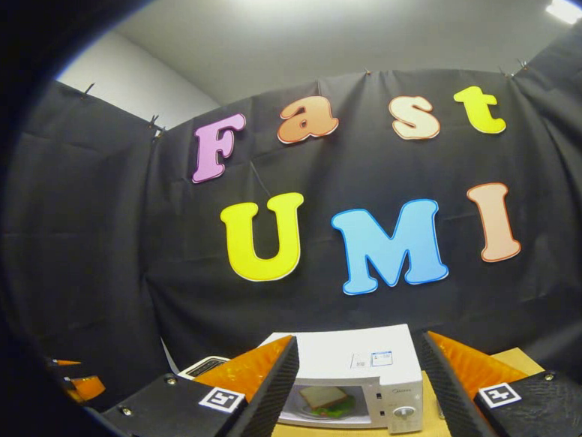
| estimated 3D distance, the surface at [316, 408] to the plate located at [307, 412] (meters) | 0.054 |
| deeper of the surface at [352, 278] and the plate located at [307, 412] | surface at [352, 278] |
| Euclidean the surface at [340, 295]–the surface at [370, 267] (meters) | 0.144 |
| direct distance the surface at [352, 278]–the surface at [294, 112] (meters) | 0.729 |
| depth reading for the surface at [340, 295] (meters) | 0.724 |
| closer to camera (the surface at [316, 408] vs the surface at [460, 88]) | surface at [316, 408] |
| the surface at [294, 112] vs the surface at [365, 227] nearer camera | surface at [365, 227] |
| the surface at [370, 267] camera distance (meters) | 0.718 |
